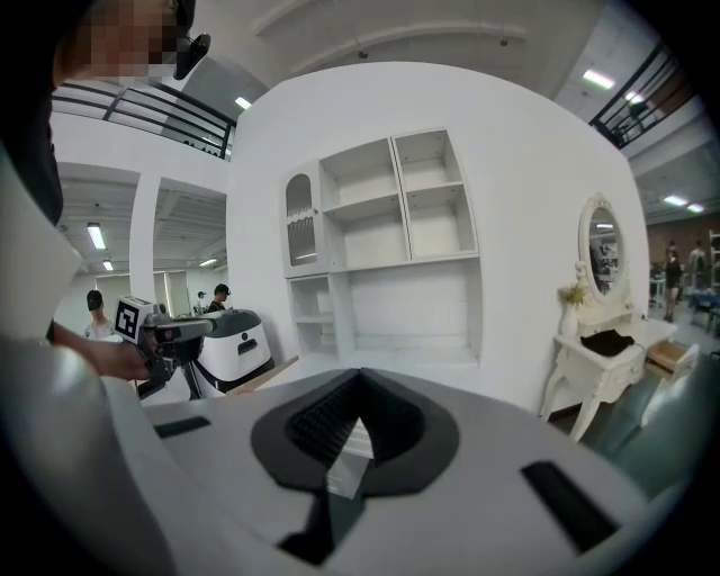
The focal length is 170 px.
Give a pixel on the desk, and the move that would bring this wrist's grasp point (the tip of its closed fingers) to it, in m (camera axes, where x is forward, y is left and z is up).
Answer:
(383, 327), offset (0.909, -0.152, -0.204)

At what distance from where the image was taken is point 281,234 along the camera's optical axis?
90.2cm

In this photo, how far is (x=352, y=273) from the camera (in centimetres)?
104.7

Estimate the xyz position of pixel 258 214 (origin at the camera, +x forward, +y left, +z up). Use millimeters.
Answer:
(1292, 885, 627)

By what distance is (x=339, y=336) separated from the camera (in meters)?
0.876

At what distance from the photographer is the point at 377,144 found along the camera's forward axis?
708mm

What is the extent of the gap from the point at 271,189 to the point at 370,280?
1.133 metres

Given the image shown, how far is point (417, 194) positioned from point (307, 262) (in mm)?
637

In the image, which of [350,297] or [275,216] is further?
[275,216]

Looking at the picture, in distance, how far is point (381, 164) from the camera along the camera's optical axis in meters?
0.886

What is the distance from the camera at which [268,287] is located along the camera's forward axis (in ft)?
4.307

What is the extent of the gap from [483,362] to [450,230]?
2.240 feet

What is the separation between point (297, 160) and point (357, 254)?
909 millimetres

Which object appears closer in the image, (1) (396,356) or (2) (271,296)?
(1) (396,356)

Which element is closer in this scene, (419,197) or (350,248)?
(419,197)

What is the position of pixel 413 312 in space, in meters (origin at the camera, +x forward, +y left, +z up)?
(0.942, -0.310, -0.151)

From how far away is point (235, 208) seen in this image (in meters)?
1.437

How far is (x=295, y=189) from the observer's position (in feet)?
2.824
